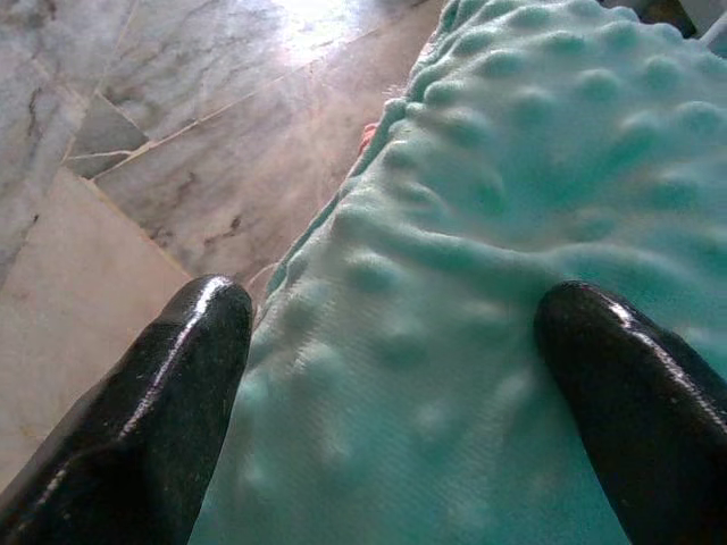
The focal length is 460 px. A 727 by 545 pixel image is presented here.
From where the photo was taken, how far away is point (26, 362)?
0.48 m

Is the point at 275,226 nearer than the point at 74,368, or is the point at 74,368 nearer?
the point at 74,368

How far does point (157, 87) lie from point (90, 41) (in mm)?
119

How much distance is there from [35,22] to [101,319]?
46.6 cm

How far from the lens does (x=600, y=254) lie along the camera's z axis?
105 mm

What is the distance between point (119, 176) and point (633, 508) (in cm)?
65.4

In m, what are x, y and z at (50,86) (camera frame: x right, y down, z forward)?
(-0.426, -0.249, 0.621)

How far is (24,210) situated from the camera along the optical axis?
1.777ft

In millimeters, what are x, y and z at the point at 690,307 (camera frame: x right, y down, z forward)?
(70, 8, 99)

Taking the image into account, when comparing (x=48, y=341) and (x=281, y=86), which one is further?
(x=281, y=86)

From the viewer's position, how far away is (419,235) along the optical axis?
108mm

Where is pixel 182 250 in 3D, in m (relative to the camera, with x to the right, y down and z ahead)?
(-0.230, -0.026, 0.577)

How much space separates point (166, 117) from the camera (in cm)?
65.3

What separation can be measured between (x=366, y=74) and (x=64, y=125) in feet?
1.56

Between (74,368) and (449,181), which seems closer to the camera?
(449,181)

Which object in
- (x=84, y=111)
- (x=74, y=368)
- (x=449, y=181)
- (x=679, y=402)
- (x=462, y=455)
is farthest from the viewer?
(x=84, y=111)

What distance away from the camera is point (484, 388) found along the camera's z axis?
94 mm

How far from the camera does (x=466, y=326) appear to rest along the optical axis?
100mm

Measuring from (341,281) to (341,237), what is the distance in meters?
0.01

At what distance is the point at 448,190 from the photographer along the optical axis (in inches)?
4.72

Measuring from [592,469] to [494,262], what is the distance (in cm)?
4.5

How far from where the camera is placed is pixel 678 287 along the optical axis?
0.10m

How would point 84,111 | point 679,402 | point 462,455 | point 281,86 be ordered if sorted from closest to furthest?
1. point 679,402
2. point 462,455
3. point 84,111
4. point 281,86
